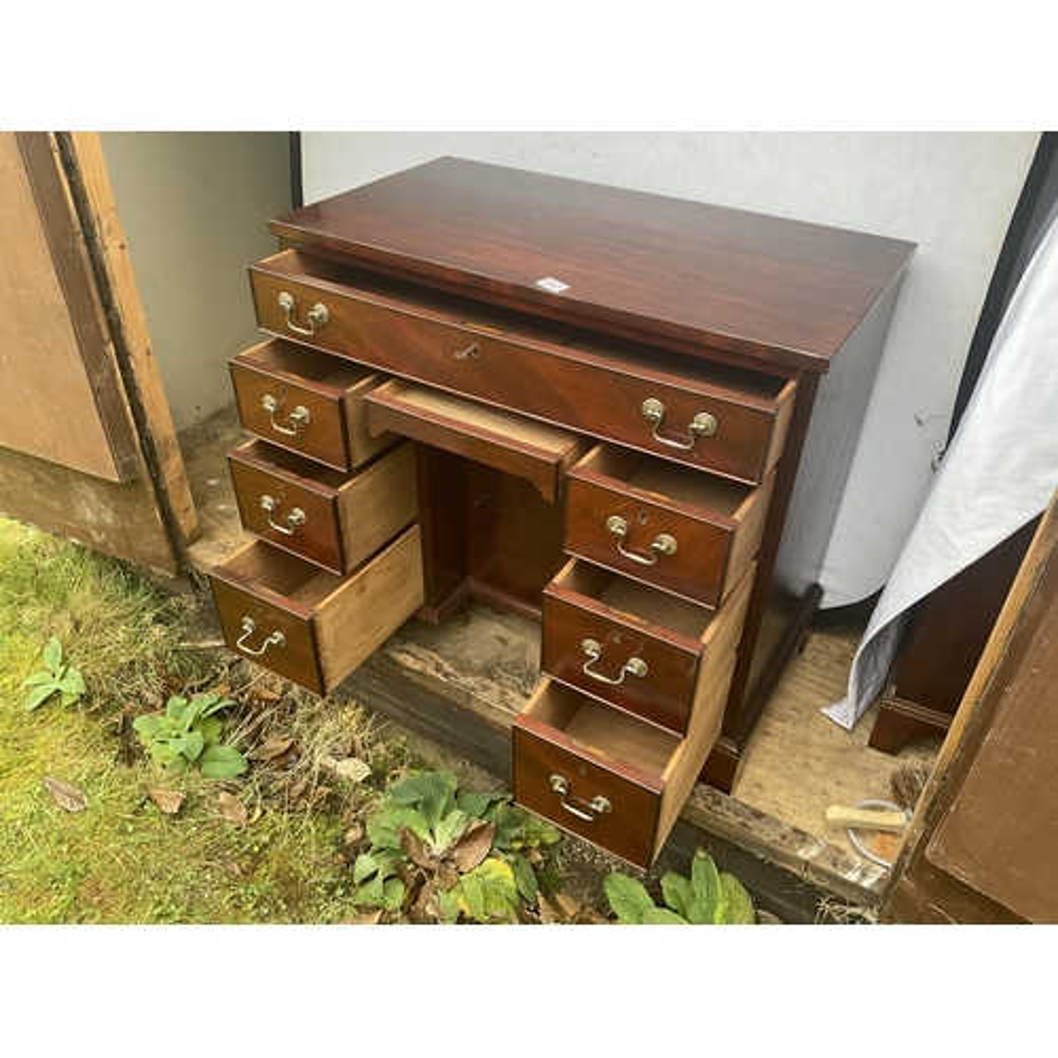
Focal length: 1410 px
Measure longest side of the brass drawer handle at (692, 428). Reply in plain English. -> My estimate is 0.1m.
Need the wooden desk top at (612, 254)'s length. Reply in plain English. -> Best guess, 0.9m.
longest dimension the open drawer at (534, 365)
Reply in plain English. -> around 0.8m
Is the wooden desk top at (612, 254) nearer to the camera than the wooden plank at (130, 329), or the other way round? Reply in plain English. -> Should be the wooden desk top.
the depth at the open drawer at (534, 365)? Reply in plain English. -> It's roughly 2.0m from the lens.
